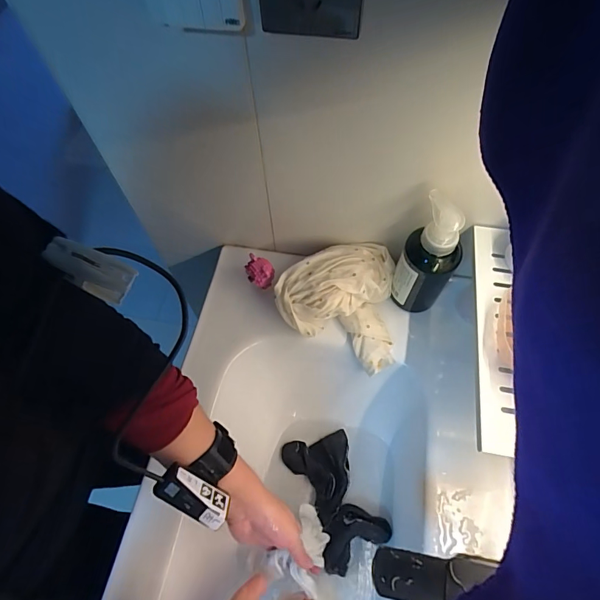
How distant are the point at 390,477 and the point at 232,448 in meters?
0.28

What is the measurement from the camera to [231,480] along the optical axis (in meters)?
0.42

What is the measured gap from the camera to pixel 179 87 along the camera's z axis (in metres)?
0.41

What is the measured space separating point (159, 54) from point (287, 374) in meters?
0.43

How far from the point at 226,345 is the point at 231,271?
129 mm

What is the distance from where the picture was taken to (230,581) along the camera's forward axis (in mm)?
533

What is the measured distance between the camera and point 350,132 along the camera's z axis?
45.9 centimetres

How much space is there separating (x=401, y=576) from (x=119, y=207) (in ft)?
1.93

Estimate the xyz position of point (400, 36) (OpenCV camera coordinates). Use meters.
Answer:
(0.089, -0.232, 0.350)

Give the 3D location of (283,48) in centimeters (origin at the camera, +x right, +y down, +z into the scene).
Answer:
(-1.5, -23.1, 36.5)

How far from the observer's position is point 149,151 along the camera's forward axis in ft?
1.64

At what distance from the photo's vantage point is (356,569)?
1.795 feet

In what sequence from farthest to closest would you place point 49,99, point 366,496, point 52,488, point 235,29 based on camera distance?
point 366,496 > point 49,99 > point 52,488 > point 235,29

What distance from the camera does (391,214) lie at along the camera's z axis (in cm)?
54.1

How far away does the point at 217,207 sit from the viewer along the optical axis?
0.56 metres

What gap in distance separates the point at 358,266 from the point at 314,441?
290 mm

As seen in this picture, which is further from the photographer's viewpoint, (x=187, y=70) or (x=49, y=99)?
(x=49, y=99)

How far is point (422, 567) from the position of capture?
0.36 meters

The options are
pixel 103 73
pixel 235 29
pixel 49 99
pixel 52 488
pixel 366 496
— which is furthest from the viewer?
pixel 366 496

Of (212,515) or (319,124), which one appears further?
(319,124)

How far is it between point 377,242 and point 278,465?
372mm

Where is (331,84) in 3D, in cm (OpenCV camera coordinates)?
(3.2, -21.9, 40.3)

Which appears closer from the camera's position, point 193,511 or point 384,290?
point 193,511
